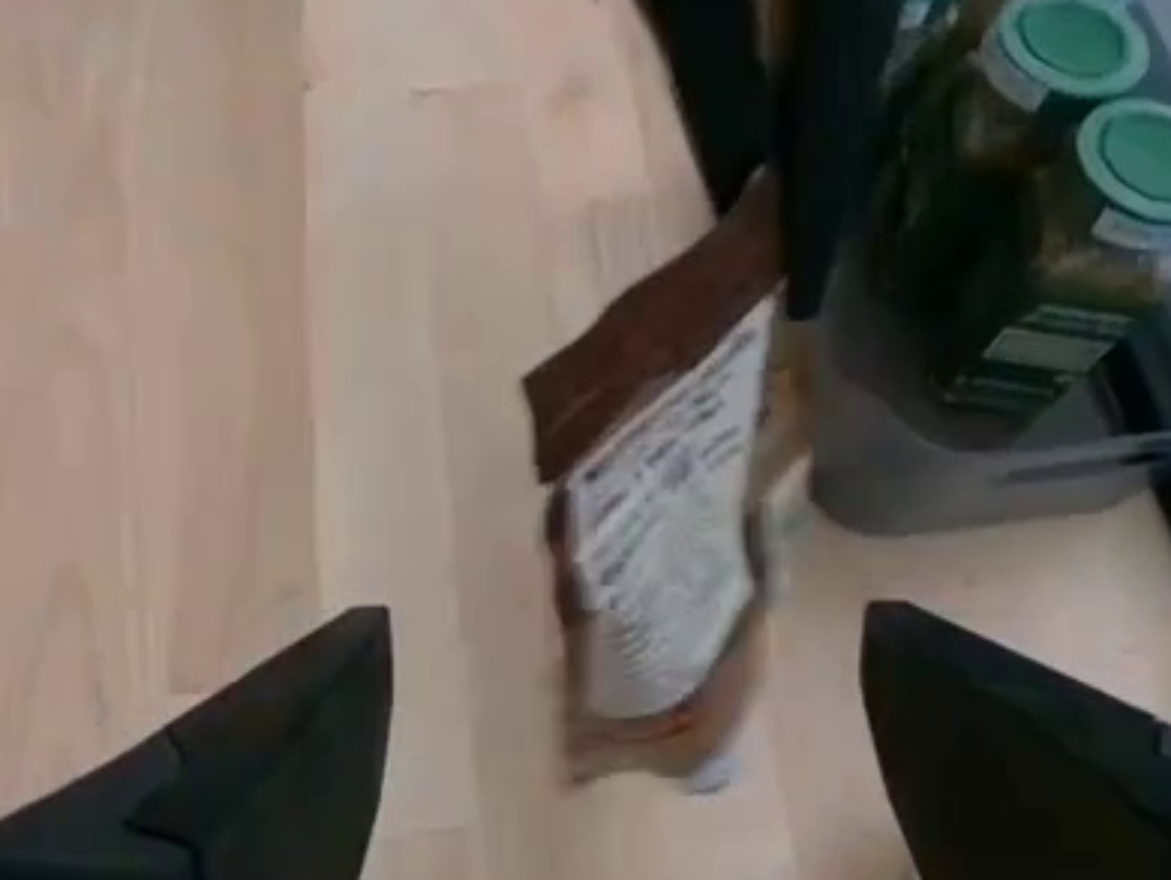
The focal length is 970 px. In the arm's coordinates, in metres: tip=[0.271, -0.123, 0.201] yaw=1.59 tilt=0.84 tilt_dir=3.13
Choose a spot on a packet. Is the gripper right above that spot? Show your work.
Packet: at (662, 524)
Going straight down, the gripper lands at: (596, 721)
Error right in the picture ~ 0.006 m
Error up in the picture ~ 0.019 m
Picture right, in the arm's axes = (cos(yaw), sin(yaw)) = (cos(1.59), sin(1.59)) = (-0.019, 1.000)
Picture up, in the arm's axes = (-sin(yaw), cos(yaw)) = (-1.000, -0.019)
Move = error right * picture right + error up * picture up = 0.006 * (-0.019, 1.000) + 0.019 * (-1.000, -0.019) = (-0.019, 0.006) m
Target = tip + move = (0.271, -0.123) + (-0.019, 0.006) = (0.252, -0.117) m
Distance to move = sqrt((-0.019)**2 + 0.006**2) = 0.01992 m
Lined up (within 0.02 m)? 0.01992 < 0.02, so yes
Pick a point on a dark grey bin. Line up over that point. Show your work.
Dark grey bin: at (980, 458)
Going straight down, the gripper lands at: (596, 721)
Error right in the picture ~ 0.117 m
Error up in the picture ~ 0.095 m
Picture right, in the arm's axes = (cos(yaw), sin(yaw)) = (cos(1.59), sin(1.59)) = (-0.019, 1.000)
Picture up, in the arm's axes = (-sin(yaw), cos(yaw)) = (-1.000, -0.019)
Move = error right * picture right + error up * picture up = 0.117 * (-0.019, 1.000) + 0.095 * (-1.000, -0.019) = (-0.097, 0.115) m
Target = tip + move = (0.271, -0.123) + (-0.097, 0.115) = (0.174, -0.008) m
Distance to move = sqrt((-0.097)**2 + 0.115**2) = 0.150 m
Lined up before the move (within 0.02 m)? 0.150 >= 0.02, so no
